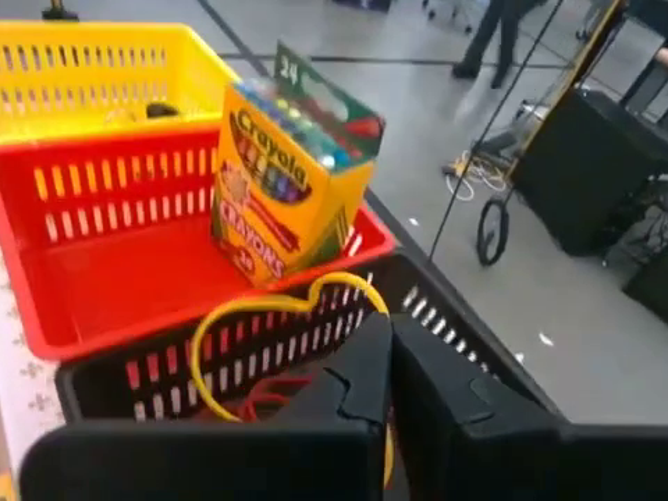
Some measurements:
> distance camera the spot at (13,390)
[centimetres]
18.4 cm
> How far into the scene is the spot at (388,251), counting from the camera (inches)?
8.6 in
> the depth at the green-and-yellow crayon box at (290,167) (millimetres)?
190 mm
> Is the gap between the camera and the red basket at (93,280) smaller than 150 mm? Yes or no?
no
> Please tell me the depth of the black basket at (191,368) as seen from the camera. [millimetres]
175 mm
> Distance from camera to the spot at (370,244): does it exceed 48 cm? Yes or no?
no
